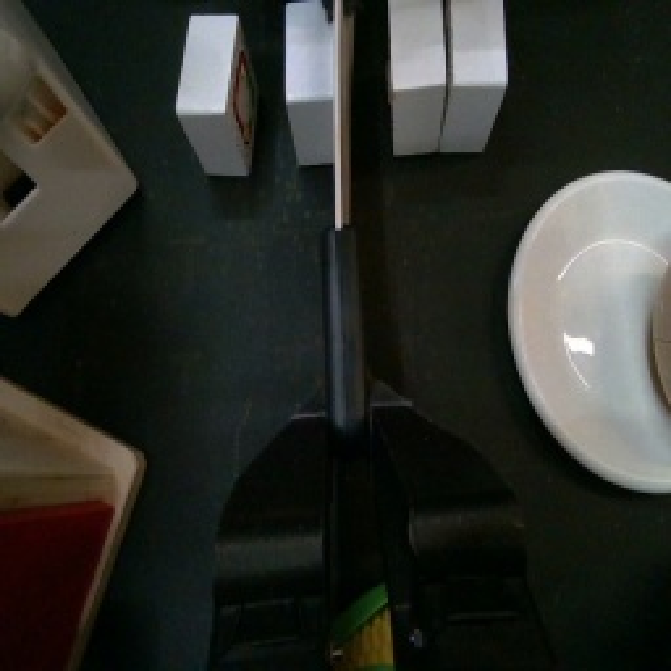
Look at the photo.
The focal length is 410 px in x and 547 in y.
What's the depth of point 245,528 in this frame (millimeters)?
Around 73 millimeters.
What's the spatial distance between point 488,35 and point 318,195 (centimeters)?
Around 8.7 centimeters.
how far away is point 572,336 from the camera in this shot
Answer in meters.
Around 0.173 meters.
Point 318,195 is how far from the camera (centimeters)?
Around 19.8 centimeters.
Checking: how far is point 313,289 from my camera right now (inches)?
Around 7.4 inches.
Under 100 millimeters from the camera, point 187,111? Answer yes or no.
No.
